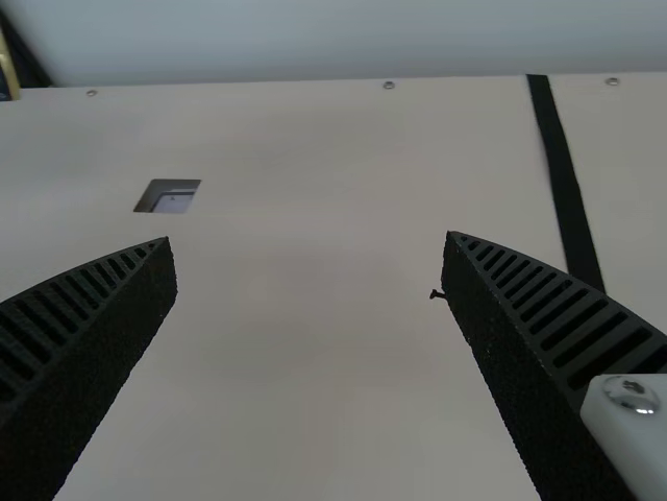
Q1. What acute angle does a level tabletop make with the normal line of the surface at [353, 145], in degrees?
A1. 90

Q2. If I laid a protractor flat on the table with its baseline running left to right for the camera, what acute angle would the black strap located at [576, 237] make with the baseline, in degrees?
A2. 80

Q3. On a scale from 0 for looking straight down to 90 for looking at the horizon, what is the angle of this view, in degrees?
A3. 38

